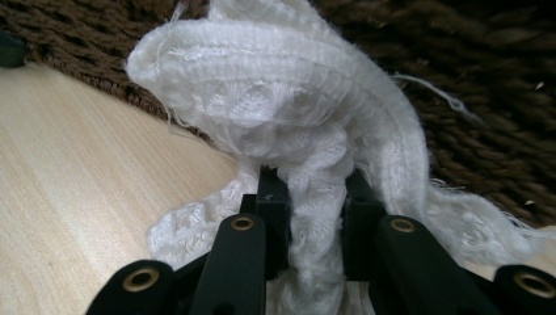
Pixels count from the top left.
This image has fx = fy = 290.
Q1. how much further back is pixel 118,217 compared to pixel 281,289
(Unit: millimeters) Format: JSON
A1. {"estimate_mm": 49}

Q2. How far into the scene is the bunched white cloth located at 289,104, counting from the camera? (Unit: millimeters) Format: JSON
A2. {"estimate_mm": 77}

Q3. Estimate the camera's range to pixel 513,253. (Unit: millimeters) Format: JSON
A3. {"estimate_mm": 93}

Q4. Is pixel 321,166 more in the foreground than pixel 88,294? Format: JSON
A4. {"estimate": true}

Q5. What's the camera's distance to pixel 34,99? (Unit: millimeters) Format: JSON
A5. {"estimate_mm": 155}

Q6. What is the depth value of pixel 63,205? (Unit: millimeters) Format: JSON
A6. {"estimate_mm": 129}

